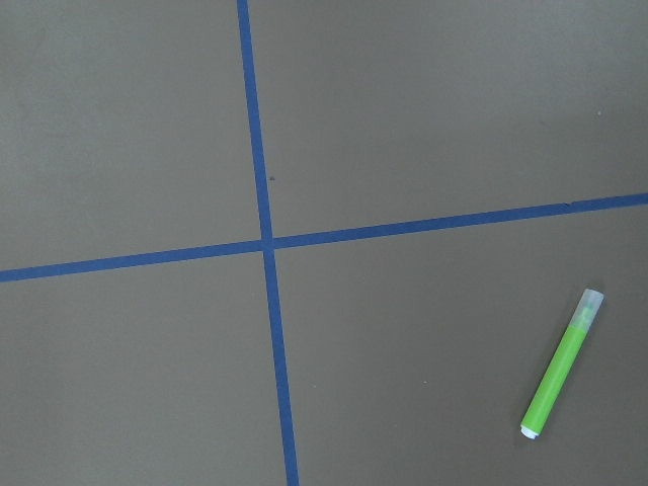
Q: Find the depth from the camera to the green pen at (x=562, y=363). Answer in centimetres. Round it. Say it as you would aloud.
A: Thirty-nine centimetres.
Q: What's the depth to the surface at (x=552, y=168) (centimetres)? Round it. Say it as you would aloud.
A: Forty-two centimetres.
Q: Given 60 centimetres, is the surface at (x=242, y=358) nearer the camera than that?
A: Yes.
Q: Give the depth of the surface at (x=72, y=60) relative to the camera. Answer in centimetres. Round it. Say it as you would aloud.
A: Forty-five centimetres.
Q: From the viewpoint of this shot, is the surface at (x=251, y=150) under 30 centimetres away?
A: No.
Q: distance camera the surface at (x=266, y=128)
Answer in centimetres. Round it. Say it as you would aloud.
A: Forty-three centimetres.
